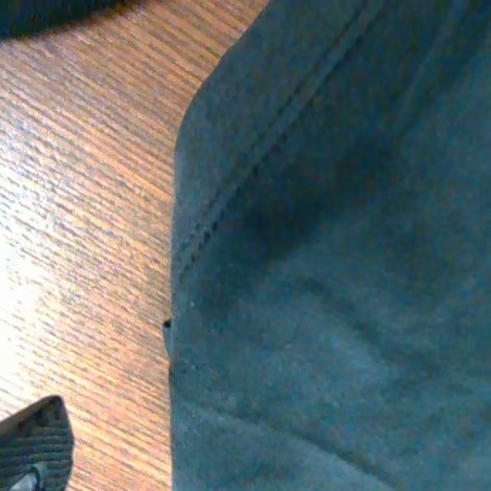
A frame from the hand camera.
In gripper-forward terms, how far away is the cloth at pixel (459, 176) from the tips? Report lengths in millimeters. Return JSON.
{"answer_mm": 42}
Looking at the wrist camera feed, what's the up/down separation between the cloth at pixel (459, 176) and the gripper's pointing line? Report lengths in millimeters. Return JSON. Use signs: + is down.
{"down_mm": -39}
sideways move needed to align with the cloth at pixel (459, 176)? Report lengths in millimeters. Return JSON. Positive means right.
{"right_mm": 43}
